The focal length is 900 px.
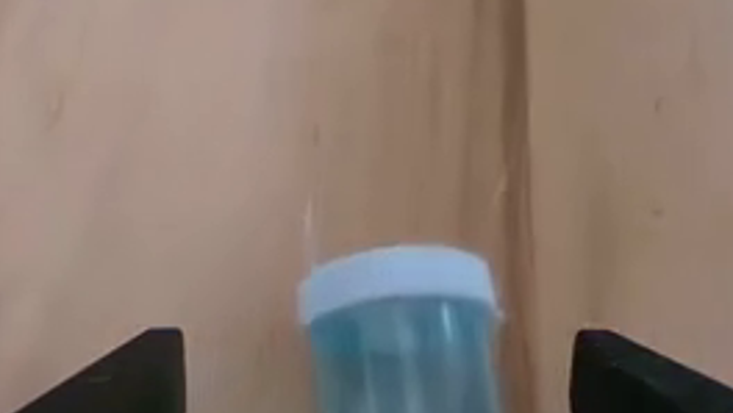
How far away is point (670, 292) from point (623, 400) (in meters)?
0.06

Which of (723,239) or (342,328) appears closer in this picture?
(342,328)

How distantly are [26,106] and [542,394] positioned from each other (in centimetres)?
9.6

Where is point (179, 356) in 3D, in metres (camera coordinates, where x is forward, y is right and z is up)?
(0.101, -0.021, -0.017)

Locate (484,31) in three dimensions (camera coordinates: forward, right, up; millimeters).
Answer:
(166, 21, 32)

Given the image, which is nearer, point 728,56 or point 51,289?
point 51,289

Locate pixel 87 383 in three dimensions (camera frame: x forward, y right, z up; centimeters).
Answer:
(8.6, -2.7, -1.7)

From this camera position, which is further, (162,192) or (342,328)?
(162,192)

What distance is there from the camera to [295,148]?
5.92 inches

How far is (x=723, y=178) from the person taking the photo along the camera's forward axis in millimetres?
156

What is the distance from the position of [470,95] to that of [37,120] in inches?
2.93

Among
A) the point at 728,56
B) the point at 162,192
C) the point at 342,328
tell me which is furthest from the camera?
the point at 728,56

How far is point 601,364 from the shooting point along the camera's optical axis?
10.0 centimetres

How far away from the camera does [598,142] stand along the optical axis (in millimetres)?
157

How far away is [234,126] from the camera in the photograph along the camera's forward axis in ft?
0.50

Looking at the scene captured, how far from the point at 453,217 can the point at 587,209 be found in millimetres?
22

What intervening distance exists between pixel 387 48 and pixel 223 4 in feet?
0.10

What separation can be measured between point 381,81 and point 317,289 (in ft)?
0.17

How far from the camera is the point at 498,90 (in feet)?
0.53

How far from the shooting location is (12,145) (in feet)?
0.48

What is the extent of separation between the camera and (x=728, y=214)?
5.99 inches

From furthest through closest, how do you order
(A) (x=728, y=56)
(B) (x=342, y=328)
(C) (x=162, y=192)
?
(A) (x=728, y=56)
(C) (x=162, y=192)
(B) (x=342, y=328)

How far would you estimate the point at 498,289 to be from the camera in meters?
0.14
